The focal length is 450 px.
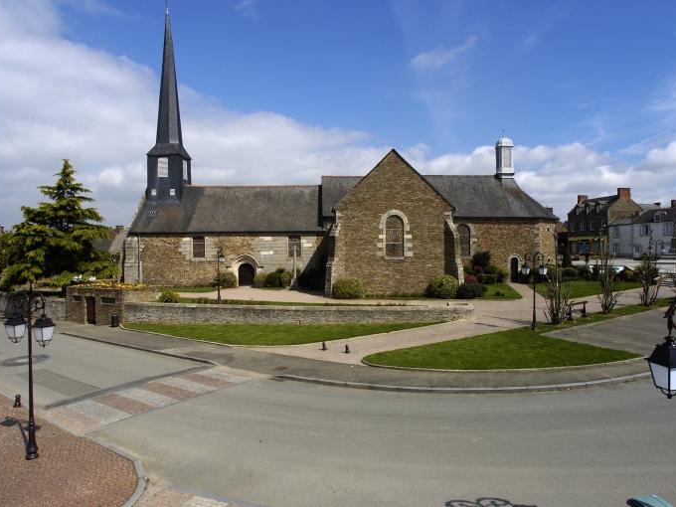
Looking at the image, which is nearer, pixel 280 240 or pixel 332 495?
pixel 332 495

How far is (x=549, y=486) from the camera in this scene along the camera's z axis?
639cm

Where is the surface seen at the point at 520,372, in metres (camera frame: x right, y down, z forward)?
(4.92, 3.20, 12.11)

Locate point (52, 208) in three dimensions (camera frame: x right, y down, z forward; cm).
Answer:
(-1580, -250, 2490)

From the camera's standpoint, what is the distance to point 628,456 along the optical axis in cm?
720

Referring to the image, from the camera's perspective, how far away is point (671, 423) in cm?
840

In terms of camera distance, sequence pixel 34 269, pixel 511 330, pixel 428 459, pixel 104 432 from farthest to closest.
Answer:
1. pixel 34 269
2. pixel 511 330
3. pixel 104 432
4. pixel 428 459

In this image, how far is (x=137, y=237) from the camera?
32408mm

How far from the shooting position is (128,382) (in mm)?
12427

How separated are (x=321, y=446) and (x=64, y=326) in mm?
19122

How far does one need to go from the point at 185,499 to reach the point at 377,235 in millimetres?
21048

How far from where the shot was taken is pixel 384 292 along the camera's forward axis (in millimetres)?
26306

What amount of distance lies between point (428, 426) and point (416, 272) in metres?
17.8

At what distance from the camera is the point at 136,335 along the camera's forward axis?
19.2 meters

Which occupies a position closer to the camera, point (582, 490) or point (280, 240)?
point (582, 490)

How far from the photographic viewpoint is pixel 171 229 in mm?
32559

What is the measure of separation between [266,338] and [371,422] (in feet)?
29.1

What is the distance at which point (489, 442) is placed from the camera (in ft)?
26.2

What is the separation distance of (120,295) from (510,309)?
62.1ft

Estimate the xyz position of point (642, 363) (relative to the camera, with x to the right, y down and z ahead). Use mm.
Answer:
(8487, 3060, 12504)

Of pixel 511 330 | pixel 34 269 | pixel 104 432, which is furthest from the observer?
pixel 34 269

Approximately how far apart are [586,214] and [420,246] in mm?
49987

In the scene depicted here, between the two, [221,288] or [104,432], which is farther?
[221,288]
